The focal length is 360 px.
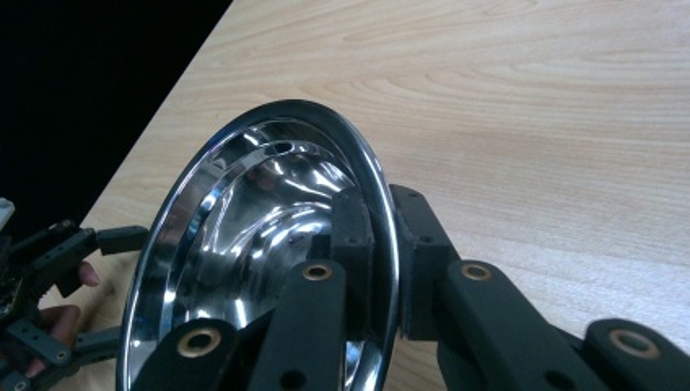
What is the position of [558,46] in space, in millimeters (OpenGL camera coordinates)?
(114, 79, -186)

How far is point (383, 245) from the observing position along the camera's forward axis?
0.09 m

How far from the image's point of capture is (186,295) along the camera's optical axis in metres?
0.18

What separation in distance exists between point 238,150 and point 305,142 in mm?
40

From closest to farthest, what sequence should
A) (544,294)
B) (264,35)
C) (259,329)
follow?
(259,329) → (544,294) → (264,35)

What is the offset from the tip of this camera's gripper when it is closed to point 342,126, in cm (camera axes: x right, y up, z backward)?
(-0.9, 3.1, -1.4)

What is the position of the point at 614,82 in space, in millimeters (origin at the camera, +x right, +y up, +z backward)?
(124, 52, -161)

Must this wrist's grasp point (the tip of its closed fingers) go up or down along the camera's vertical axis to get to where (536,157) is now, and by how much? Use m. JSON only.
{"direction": "up", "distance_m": 0.024}

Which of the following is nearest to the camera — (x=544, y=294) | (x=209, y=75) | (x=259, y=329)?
(x=259, y=329)

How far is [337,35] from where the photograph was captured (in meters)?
0.32

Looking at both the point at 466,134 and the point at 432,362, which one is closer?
the point at 432,362

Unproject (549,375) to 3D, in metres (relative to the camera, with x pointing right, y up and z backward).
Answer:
(0.029, -0.025, -0.049)

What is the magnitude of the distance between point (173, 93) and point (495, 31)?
45.0 cm

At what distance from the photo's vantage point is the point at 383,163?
8.46 inches

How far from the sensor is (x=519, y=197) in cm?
15.9

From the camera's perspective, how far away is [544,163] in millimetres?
160

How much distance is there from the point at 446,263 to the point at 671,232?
0.335 ft

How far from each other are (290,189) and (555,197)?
124 mm

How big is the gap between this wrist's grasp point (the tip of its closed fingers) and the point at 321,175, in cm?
6.8

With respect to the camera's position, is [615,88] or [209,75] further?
[209,75]

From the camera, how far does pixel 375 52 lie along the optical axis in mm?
276

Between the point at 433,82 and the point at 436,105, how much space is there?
2.0cm

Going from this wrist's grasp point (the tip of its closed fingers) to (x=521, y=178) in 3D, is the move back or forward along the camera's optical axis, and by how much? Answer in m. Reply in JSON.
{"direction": "forward", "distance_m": 0.051}

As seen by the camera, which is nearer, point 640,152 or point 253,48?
point 640,152

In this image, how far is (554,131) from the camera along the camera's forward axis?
0.17 m

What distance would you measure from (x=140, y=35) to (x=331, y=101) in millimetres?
885

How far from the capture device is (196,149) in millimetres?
371
